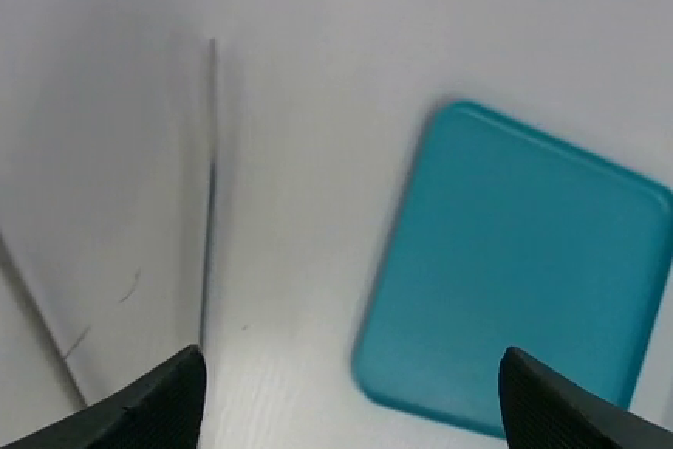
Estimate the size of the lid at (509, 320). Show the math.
True size ≈ 18.7 cm
Endpoints: (475, 429), (565, 143)
Size in the image = √((565 − 475)² + (429 − 143)²) = 300 px
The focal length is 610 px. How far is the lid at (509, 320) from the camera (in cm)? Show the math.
Distance = focal length × true size ÷ size in the image = 610 × 18.7 ÷ 300 = 38.0 cm
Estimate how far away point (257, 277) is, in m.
0.338
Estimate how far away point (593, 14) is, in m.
0.382
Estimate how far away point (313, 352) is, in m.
0.349
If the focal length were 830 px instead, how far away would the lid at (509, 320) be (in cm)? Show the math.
Distance = focal length × true size ÷ size in the image = 830 × 18.7 ÷ 300 = 51.7 cm
